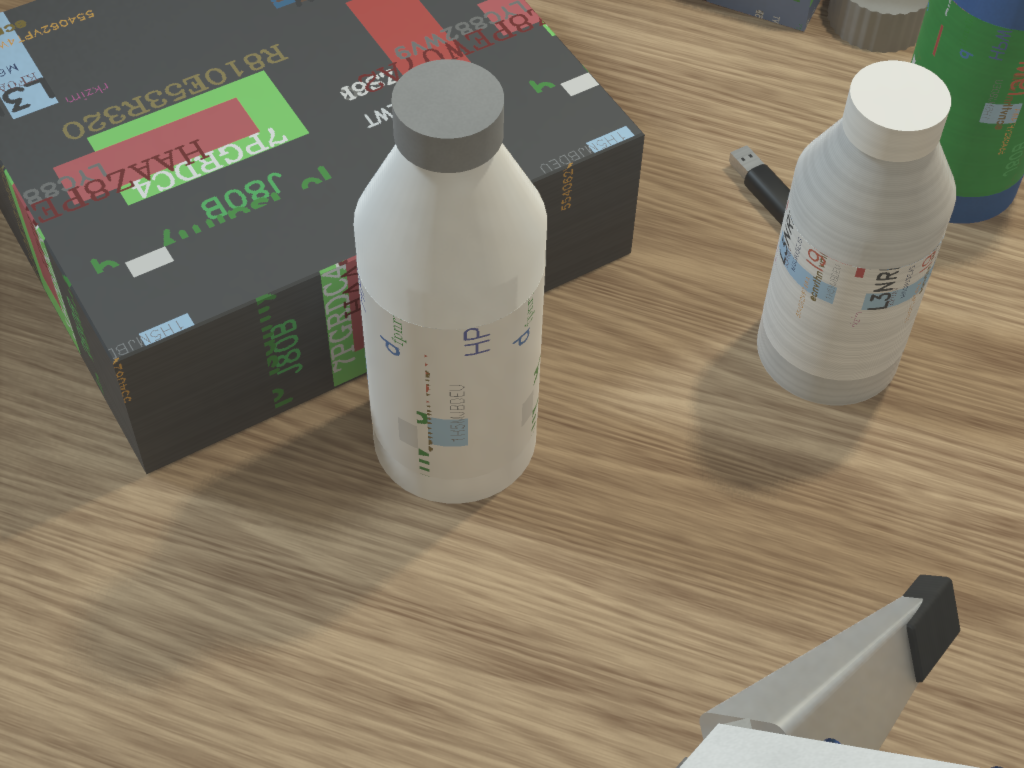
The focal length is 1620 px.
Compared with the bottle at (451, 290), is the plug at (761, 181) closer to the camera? no
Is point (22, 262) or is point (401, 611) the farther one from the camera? point (22, 262)
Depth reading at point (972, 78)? roughly 22.2 in
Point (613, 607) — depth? roughly 20.5 in
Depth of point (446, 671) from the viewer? roughly 19.9 in
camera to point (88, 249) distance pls roughly 20.5 in
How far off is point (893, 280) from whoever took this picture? roughly 20.2 in
